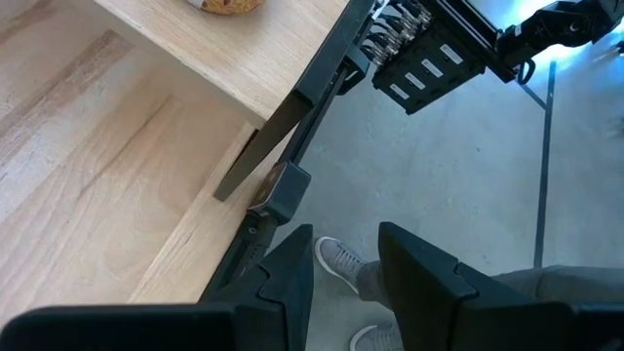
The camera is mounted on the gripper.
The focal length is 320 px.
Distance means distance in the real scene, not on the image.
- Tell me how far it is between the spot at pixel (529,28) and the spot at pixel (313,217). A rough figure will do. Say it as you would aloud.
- Ninety-five centimetres
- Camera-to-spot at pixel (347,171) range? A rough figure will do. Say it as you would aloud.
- One hundred forty-three centimetres
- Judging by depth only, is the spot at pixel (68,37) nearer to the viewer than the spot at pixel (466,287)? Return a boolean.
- False
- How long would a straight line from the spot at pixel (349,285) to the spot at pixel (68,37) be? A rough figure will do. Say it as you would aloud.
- One hundred twenty centimetres
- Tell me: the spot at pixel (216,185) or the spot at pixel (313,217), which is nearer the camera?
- The spot at pixel (216,185)
